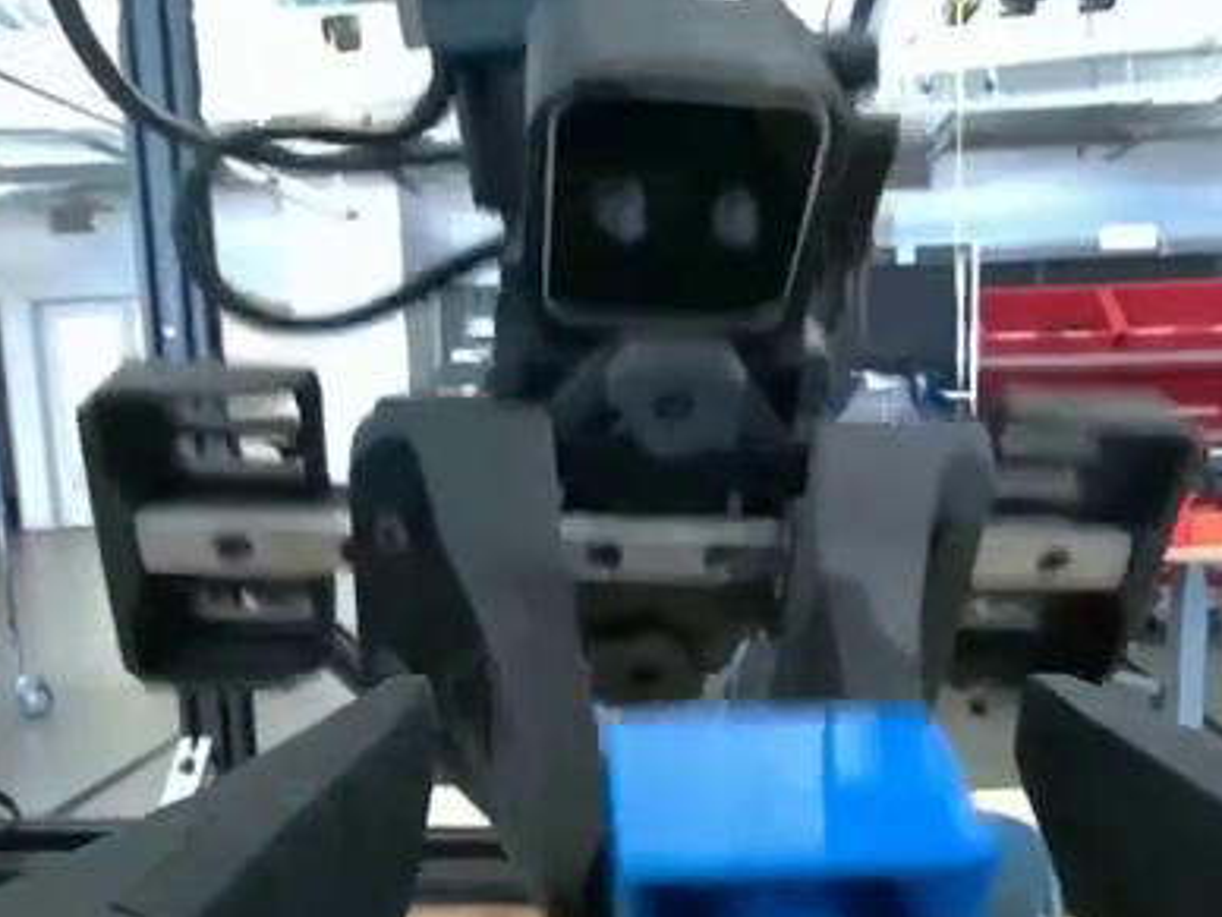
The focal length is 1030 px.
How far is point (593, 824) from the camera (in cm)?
11.3
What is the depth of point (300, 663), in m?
0.188
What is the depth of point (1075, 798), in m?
0.095
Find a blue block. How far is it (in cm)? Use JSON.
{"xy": [801, 846], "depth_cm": 8.5}
